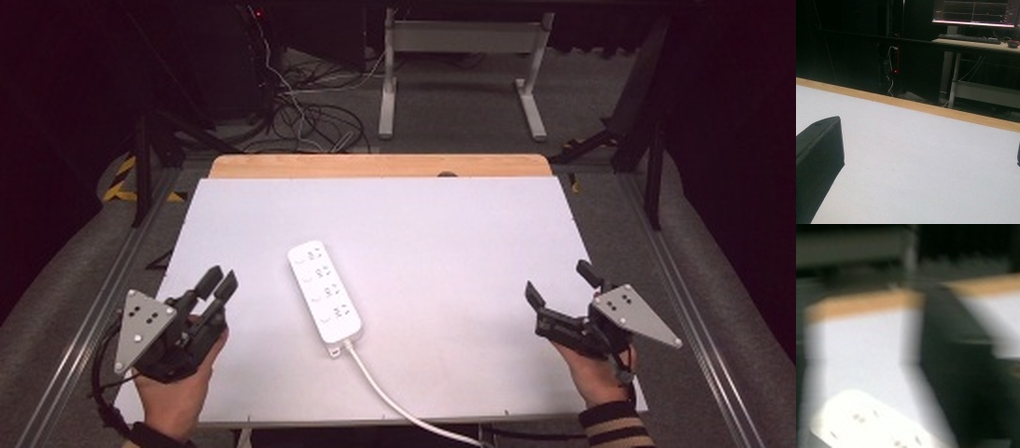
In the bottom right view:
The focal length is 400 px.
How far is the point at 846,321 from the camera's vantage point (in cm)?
54.6

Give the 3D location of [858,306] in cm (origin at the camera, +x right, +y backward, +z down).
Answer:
(-8.0, -62.7, -4.7)

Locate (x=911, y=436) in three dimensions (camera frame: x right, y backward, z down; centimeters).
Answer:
(0.2, -31.9, 7.9)

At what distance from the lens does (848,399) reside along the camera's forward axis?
34.6 cm

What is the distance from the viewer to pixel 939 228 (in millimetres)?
2857

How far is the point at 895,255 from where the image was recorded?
7.261 feet

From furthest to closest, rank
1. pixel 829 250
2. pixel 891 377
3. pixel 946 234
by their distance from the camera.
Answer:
pixel 946 234, pixel 829 250, pixel 891 377

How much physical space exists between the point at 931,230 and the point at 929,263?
0.249 m

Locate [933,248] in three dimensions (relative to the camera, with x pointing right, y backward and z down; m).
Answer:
(0.170, -2.919, -0.631)

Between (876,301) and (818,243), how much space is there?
1466 millimetres

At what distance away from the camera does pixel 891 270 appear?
8.839 feet

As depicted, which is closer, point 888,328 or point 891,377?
point 891,377

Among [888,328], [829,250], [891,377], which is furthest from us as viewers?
[829,250]

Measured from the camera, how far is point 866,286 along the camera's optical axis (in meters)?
2.412

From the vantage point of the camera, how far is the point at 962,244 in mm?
3006

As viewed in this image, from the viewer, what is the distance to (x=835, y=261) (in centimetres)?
207.6

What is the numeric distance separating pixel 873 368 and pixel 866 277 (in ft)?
7.019

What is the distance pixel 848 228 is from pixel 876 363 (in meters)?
2.118

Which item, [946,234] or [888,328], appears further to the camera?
[946,234]

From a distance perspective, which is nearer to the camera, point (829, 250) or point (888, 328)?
point (888, 328)

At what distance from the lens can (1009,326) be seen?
1.909ft

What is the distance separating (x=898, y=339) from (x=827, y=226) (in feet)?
6.684

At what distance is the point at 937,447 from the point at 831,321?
282 millimetres
